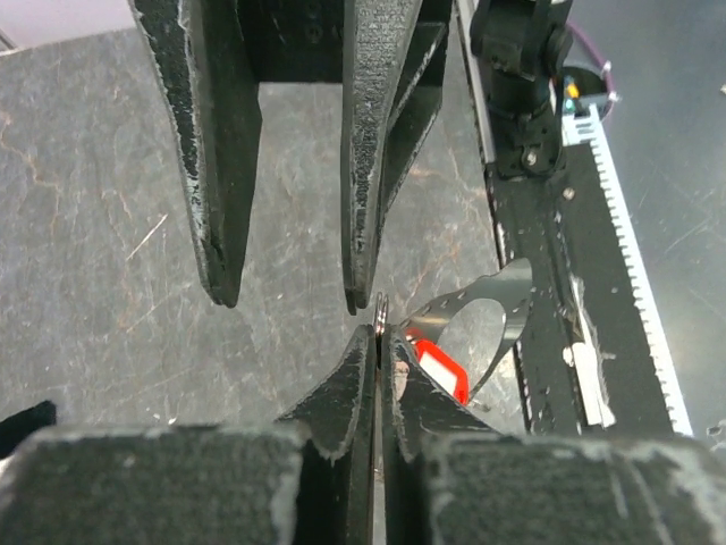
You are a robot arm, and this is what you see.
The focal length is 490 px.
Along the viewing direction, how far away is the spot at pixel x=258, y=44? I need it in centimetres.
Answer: The spot at pixel x=258, y=44 sits about 14.8 centimetres away.
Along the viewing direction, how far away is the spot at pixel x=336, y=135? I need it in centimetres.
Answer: The spot at pixel x=336, y=135 sits about 58.6 centimetres away.
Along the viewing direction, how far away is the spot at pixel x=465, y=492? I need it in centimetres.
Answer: The spot at pixel x=465, y=492 sits about 3.1 centimetres away.
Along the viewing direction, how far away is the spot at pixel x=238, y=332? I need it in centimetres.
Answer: The spot at pixel x=238, y=332 sits about 50.6 centimetres away.
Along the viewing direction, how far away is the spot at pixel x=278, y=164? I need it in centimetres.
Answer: The spot at pixel x=278, y=164 sits about 58.5 centimetres away.
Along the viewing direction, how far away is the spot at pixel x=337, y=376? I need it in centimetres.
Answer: The spot at pixel x=337, y=376 sits about 10.5 centimetres away.
